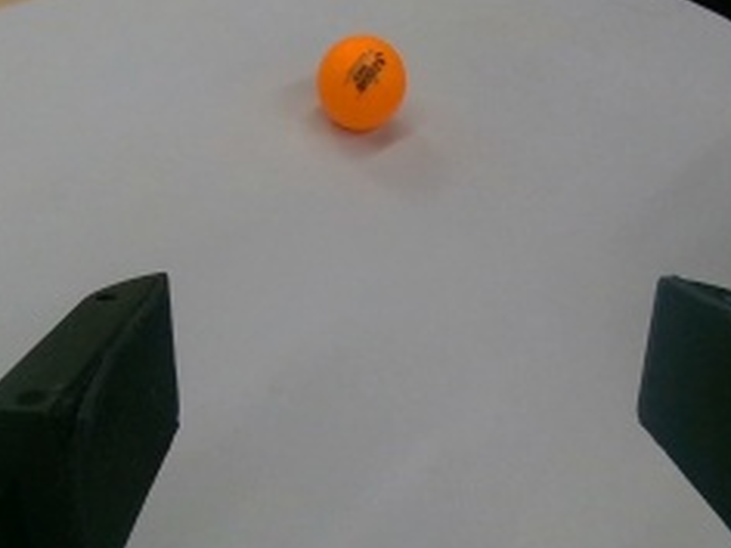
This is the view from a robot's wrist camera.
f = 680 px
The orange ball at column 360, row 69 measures four centimetres across.
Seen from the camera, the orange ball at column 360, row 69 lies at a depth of twenty-eight centimetres.
